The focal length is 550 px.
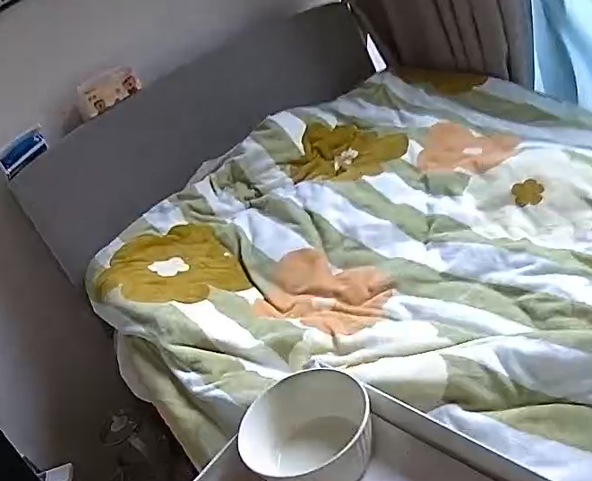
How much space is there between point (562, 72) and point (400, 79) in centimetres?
46.4

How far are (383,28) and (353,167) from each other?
637mm

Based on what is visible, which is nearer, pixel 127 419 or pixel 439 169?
pixel 439 169

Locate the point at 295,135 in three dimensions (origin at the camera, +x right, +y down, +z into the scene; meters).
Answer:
(-0.010, -0.249, 1.291)

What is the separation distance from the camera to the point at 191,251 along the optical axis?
3.616 feet

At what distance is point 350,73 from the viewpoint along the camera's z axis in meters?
1.613

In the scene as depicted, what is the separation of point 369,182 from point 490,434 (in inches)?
26.87

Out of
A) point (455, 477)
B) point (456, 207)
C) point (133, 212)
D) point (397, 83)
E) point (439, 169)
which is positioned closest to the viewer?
point (455, 477)

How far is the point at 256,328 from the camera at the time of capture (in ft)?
2.910

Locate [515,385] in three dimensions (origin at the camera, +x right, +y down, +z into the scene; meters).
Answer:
(0.273, 0.177, 0.628)

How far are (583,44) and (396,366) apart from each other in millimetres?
1149

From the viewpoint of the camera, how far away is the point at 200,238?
1.142 meters

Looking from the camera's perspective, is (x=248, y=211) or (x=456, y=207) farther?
(x=248, y=211)

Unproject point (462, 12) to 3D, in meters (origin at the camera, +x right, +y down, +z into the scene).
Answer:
(0.415, -0.664, 1.407)

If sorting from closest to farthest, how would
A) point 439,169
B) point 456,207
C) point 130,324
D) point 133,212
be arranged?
point 130,324
point 456,207
point 439,169
point 133,212

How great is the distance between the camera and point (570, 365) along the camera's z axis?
590 mm

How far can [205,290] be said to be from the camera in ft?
3.198

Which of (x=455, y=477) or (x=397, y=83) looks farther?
(x=397, y=83)

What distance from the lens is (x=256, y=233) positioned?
1.131m

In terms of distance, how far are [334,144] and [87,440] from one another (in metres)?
0.996

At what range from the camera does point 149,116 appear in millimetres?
1293

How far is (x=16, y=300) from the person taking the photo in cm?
123.6

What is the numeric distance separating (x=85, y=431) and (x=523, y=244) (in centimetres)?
118.1
